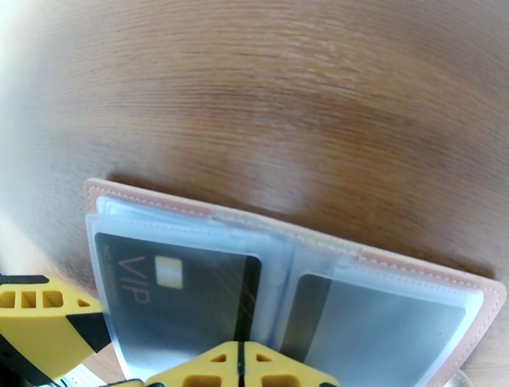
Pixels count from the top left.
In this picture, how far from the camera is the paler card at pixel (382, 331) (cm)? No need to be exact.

7cm.

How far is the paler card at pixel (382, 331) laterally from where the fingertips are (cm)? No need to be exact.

4cm right.

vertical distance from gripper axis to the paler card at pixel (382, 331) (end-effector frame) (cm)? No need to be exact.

2cm up.

